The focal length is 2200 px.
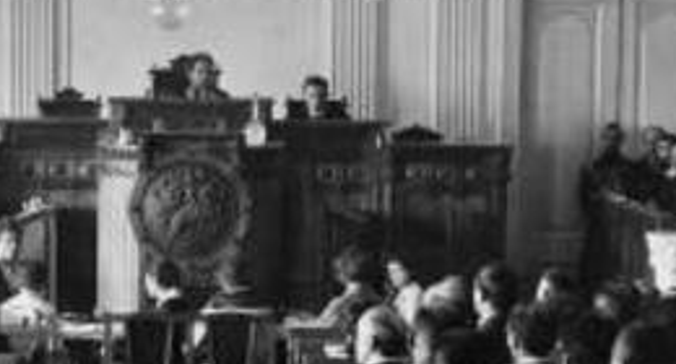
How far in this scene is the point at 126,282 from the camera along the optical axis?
43.1 ft

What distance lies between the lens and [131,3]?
54.9 ft

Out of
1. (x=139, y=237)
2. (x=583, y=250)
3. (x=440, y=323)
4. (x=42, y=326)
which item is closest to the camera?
(x=440, y=323)

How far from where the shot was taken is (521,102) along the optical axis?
55.9 ft

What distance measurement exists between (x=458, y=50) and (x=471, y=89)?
312mm

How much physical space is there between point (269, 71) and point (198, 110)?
2645mm

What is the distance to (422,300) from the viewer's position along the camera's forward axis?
8.98 meters

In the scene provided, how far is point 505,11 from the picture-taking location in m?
16.9

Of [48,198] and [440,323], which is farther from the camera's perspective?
[48,198]

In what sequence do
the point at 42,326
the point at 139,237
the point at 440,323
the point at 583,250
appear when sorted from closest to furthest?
the point at 440,323 → the point at 42,326 → the point at 139,237 → the point at 583,250

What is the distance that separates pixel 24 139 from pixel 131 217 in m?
2.01

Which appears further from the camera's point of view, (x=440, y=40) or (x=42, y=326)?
(x=440, y=40)

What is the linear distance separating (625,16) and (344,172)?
3.50 metres

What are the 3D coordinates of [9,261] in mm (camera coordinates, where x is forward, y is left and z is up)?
(11940, 1793, -432)

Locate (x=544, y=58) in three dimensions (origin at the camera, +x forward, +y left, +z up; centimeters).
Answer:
(1710, -158, 95)

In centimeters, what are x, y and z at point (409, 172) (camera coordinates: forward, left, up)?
(1488, -48, 6)

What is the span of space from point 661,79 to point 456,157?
2812mm

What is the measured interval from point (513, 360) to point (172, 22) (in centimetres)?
964

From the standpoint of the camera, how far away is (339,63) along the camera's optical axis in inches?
659

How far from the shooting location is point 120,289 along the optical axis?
13.2m

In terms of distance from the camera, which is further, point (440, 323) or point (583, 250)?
point (583, 250)

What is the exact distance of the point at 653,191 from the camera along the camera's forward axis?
15789mm

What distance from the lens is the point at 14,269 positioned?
38.4ft
